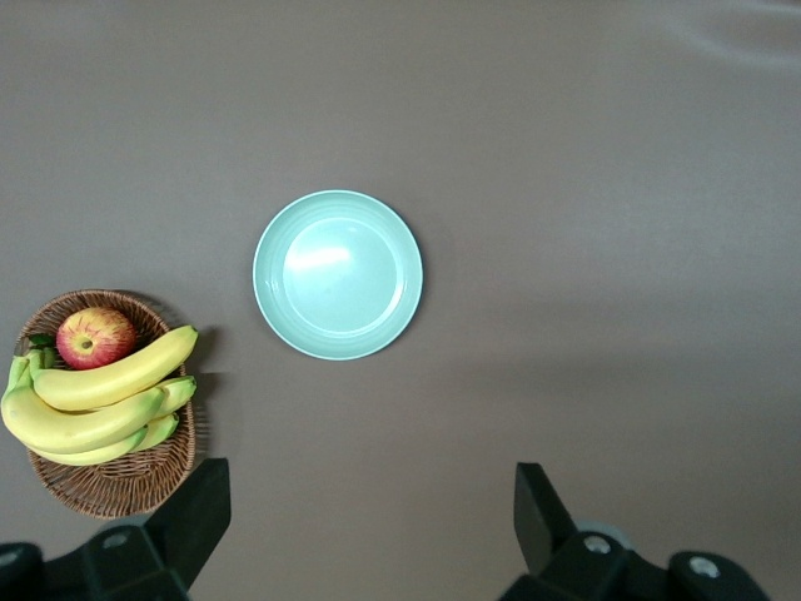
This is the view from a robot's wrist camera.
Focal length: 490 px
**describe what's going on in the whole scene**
the camera looks down on a plain grey surface with a shiny, empty round plate near the middle. on the left there's a brown woven basket holding a bunch of bananas and a red and yellow apple. two black gripper fingers poke in from the bottom edge.

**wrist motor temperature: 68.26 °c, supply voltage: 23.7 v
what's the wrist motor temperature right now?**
the wrist motor is at 68.26 °c.

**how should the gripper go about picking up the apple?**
come in from above and close gently around its sides so it doesn't bruise, taking care not to knock the fruit next to it.

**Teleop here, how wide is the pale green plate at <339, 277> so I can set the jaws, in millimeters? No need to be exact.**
roughly 200 mm

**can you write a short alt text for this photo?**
a woven basket of bananas and an apple sits beside an empty light turquoise plate on a grey surface, with black gripper fingers at the bottom.

